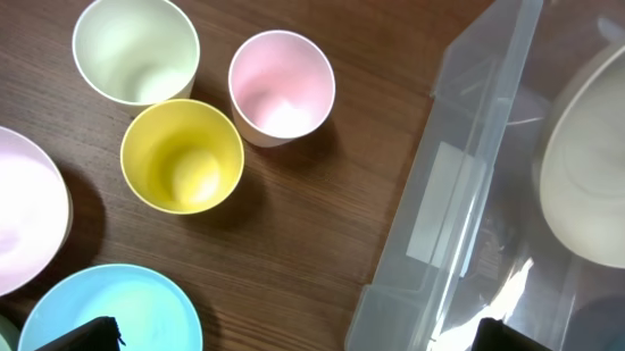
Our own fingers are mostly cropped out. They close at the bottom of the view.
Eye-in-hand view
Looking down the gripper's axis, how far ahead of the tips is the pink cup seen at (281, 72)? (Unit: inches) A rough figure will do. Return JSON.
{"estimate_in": 10}
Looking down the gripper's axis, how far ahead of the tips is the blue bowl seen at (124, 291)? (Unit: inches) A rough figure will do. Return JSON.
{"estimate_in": 7}
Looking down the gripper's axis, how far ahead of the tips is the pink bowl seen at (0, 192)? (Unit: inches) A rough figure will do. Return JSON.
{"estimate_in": 7}
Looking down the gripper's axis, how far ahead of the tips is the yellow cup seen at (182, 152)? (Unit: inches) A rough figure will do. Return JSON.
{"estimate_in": 9}
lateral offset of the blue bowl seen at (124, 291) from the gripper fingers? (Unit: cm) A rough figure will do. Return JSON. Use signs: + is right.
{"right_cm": -14}
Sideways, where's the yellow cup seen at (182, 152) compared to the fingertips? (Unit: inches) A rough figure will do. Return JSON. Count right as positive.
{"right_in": -4}
